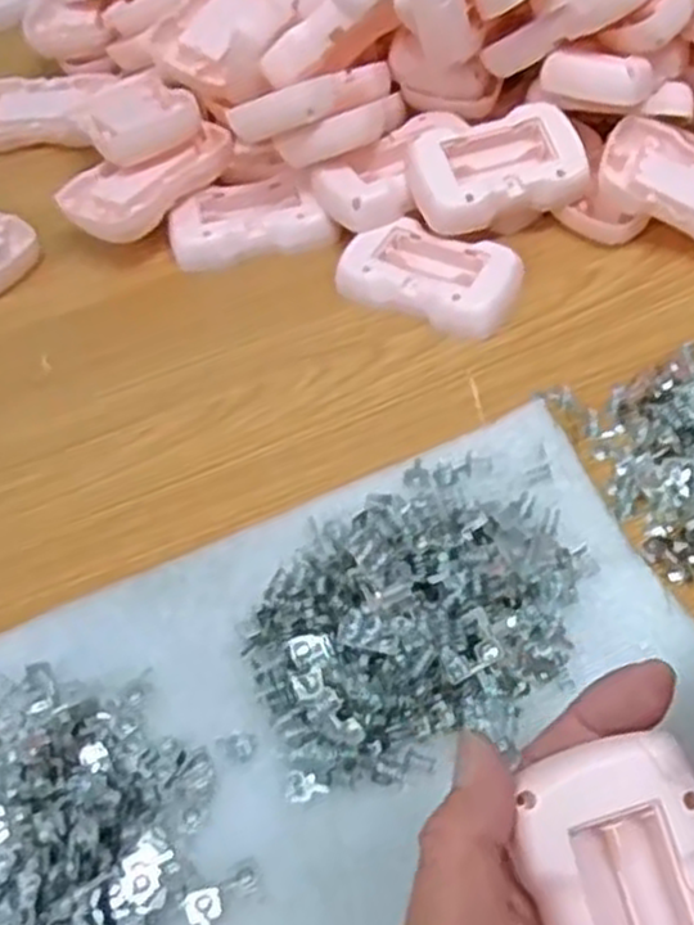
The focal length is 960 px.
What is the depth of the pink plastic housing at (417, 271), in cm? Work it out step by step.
Edges: (344, 250), (516, 299)
True span ~ 8.7 cm
Span in the image = sqrt((516 - 344)**2 + (299 - 250)**2) = 179 px
Distance from the camera = focal length * true span / span in the image = 960 * 8.7 / 179 = 46.7 cm
